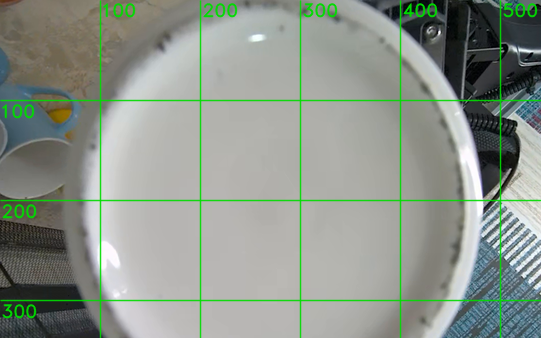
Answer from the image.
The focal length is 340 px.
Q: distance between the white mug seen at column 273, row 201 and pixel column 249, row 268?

About 1.1 centimeters.

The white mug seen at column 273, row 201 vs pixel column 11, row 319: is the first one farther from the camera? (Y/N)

N.

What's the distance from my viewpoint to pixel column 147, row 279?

About 5.5 centimeters.

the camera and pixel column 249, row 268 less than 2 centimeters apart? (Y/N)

N.

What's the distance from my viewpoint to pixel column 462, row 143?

About 5.9 centimeters.

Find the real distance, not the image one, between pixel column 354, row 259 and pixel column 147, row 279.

About 3.4 centimeters.

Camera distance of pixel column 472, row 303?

About 61.6 centimeters.

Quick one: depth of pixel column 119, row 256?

About 5.5 centimeters.

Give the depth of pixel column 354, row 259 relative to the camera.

About 5.8 centimeters.

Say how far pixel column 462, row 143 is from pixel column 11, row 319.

About 62.1 centimeters.

